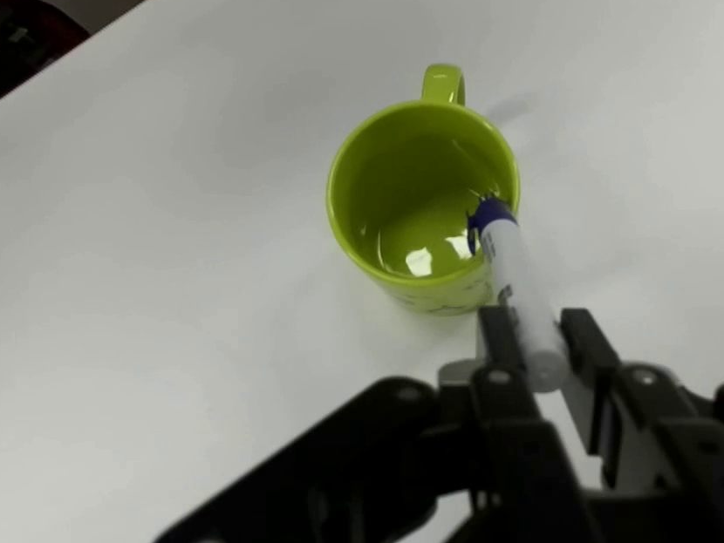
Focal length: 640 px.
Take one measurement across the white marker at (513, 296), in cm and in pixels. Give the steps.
Actual size ≈ 1.2 cm
Endpoints: (500, 302), (538, 286)
Size in pixels = √((538 − 500)² + (302 − 286)²) = 41 px
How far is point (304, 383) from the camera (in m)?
0.362
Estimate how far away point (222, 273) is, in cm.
38.2
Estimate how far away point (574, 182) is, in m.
0.367
